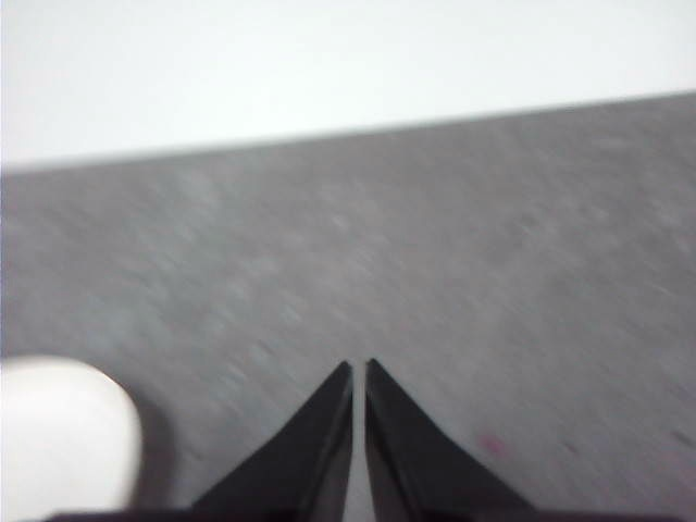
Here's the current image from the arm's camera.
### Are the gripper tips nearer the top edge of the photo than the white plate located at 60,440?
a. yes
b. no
a. yes

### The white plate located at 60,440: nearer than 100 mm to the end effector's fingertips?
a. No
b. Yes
a. No

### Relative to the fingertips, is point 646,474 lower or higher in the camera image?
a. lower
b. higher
a. lower

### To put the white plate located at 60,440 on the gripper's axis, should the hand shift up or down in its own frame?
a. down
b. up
a. down

